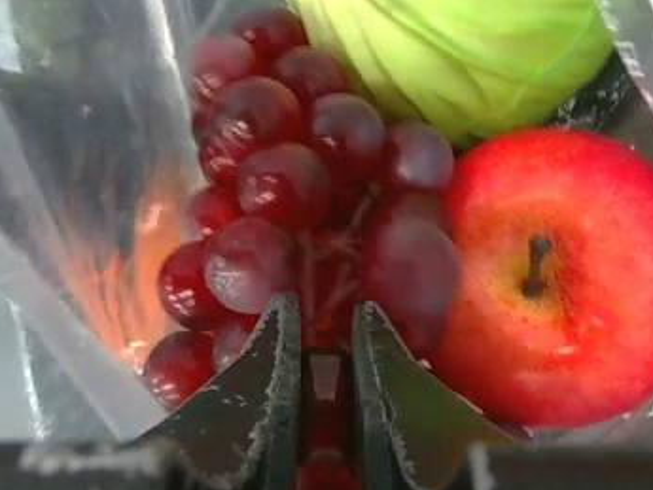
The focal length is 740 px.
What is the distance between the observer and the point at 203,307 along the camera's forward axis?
162mm

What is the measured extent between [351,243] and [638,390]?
0.242 ft

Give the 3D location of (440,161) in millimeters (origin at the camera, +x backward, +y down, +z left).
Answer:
(-176, -20, -27)

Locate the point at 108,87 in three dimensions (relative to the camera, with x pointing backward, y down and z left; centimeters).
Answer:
(-31.7, -6.8, 9.3)

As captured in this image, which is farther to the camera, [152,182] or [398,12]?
[152,182]

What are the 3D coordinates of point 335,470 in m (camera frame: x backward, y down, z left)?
(-0.126, 0.038, -0.002)

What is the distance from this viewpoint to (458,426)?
0.084m

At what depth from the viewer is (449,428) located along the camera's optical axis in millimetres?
83

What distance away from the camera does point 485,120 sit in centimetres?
18.8

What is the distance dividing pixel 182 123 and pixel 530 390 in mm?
185

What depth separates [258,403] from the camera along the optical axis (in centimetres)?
9.1

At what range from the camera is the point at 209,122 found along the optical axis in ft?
0.568

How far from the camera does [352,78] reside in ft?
0.624

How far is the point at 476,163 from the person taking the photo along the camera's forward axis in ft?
0.590

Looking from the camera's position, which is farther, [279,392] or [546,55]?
[546,55]

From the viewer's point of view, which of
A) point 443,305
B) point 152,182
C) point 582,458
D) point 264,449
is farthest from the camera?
point 152,182

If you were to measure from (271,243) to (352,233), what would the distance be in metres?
0.022

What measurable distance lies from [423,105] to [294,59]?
34 mm

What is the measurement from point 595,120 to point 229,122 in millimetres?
122

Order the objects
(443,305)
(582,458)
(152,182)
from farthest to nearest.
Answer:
(152,182) → (443,305) → (582,458)

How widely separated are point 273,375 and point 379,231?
6.8 cm

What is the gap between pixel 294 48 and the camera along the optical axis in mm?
191

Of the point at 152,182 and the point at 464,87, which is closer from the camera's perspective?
the point at 464,87
